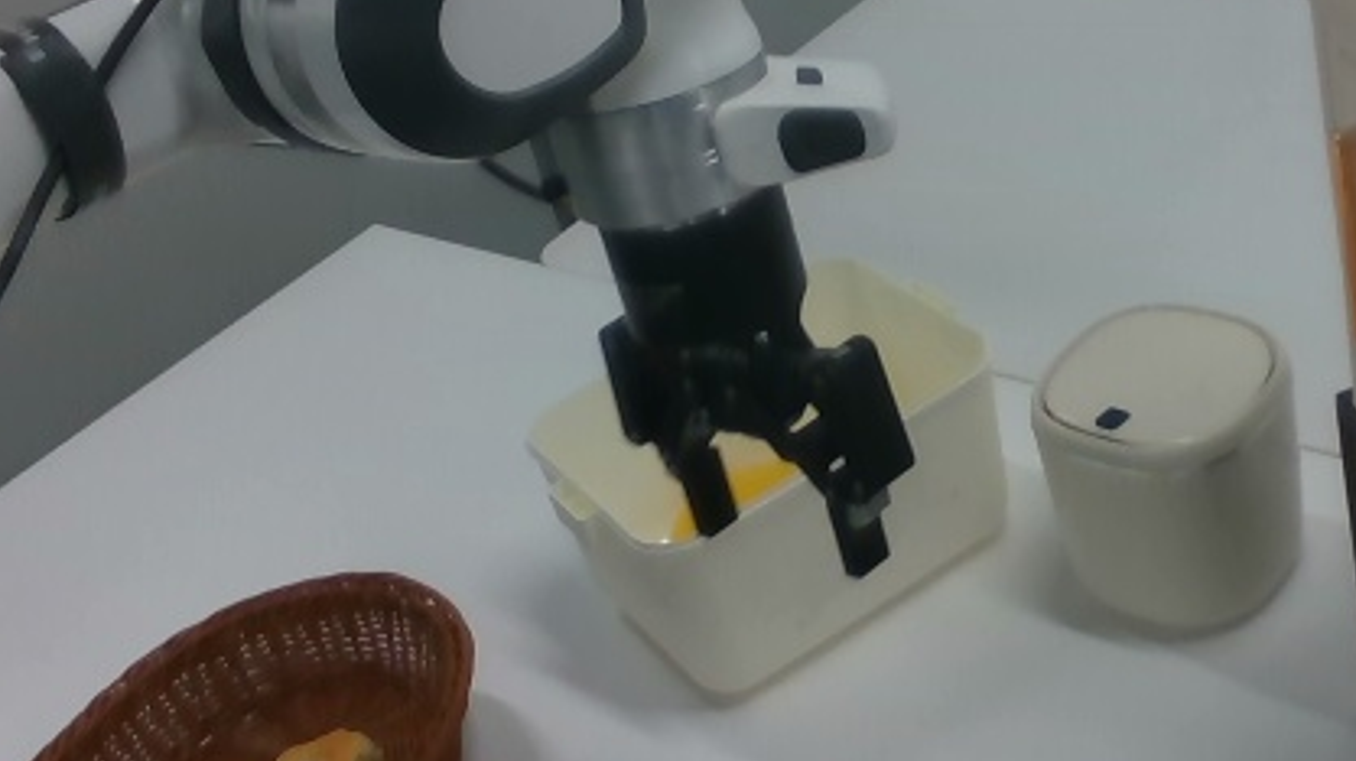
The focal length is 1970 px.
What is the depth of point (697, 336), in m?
0.761
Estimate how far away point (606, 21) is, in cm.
67.1
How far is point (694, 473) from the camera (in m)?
0.856
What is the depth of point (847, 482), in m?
0.783
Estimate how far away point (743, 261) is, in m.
0.753
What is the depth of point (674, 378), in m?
0.806
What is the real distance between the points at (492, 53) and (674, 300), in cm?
14.6
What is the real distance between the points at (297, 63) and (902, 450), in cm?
27.3
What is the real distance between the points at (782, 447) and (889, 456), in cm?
4.3
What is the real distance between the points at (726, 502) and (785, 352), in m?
0.123
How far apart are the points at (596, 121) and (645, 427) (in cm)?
18.1
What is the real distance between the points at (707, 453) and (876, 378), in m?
0.125
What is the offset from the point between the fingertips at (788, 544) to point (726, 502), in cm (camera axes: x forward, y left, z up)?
3.0, 2.9, 1.5
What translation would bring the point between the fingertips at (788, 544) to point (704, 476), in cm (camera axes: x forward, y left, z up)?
1.8, 3.8, 2.8
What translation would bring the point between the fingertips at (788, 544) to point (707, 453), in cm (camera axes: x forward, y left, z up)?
1.8, 3.6, 3.8
